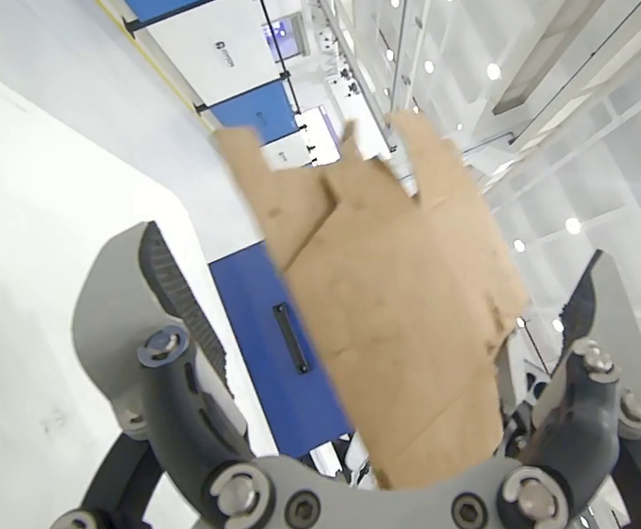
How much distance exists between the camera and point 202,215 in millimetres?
3189

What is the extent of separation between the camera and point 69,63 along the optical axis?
2032 millimetres

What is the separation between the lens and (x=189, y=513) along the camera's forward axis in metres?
0.40

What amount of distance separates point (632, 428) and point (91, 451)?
0.36 meters

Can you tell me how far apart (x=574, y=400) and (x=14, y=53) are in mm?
2180

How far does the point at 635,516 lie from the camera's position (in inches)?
2.58

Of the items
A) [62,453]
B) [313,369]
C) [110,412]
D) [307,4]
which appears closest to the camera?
[62,453]

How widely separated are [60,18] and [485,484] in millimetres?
2797

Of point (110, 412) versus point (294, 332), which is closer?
point (110, 412)

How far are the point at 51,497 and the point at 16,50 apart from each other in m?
2.00

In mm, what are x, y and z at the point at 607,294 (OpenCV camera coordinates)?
(73, 8, 90)

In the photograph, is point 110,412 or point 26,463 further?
point 110,412

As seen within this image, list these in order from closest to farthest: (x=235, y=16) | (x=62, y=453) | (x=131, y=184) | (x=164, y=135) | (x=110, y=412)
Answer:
(x=62, y=453)
(x=110, y=412)
(x=131, y=184)
(x=164, y=135)
(x=235, y=16)

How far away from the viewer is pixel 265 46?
3.87m

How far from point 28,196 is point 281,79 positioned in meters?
4.46

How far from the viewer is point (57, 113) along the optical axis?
1.78 metres

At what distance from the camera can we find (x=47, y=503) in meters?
0.27

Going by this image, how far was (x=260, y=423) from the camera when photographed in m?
0.66

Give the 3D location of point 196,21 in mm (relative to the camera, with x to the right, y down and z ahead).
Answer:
(-1056, -2037, 3315)

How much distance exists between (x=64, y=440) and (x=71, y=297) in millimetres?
123

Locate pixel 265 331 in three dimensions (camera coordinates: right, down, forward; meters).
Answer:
(-0.101, 0.124, 0.766)

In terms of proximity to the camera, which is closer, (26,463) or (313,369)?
(26,463)

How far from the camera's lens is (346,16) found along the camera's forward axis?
5.96 metres
